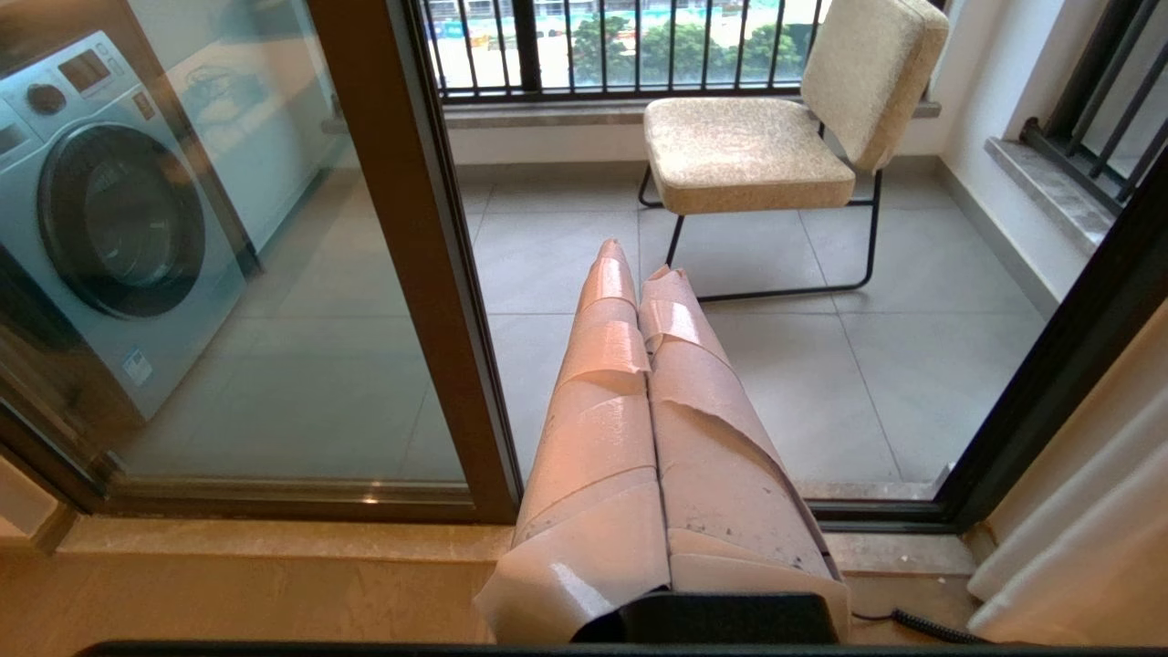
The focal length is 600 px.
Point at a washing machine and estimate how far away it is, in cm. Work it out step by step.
Location: (111, 231)
Endpoints: (15, 72), (193, 362)
Apparent size = sqrt((193 - 15)**2 + (362 - 72)**2) = 340 px
Physical size ~ 47.3 cm
Distance = focal length * physical size / apparent size = 600 * 47.3 / 340 = 83.5 cm
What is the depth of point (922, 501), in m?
1.286
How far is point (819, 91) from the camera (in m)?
1.809
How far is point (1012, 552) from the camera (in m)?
1.036
